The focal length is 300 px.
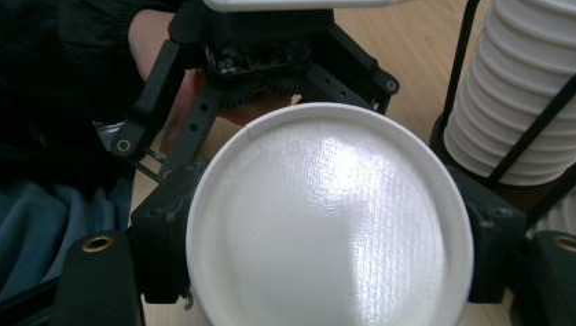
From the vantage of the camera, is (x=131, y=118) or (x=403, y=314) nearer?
(x=403, y=314)

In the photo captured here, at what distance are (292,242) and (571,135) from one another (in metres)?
0.19

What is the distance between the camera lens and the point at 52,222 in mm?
239

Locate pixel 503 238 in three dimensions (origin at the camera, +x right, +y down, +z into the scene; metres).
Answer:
(0.051, 0.018, 0.070)

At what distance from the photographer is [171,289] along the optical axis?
0.07m

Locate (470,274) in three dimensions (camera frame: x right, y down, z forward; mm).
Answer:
(42, 26, 69)

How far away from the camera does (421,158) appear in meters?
0.08

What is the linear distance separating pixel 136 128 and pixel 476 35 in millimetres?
382

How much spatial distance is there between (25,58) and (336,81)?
9.55 inches

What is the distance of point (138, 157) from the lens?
129 millimetres

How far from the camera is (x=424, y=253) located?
0.07 metres

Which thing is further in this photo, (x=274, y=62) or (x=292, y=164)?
(x=274, y=62)

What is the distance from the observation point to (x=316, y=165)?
7.8 centimetres

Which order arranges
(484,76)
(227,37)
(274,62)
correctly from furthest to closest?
(484,76), (274,62), (227,37)

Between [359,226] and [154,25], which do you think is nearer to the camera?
[359,226]

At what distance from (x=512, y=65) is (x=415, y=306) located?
157 millimetres

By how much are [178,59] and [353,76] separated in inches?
3.40

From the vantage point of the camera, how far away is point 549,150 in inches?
7.21

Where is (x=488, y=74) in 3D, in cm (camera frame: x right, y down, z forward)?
(12.2, -5.3, 18.0)

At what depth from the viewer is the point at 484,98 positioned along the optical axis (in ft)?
0.62

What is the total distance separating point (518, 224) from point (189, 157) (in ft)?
0.38

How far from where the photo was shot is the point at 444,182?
7.5cm

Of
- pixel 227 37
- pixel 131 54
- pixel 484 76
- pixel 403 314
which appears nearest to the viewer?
pixel 403 314
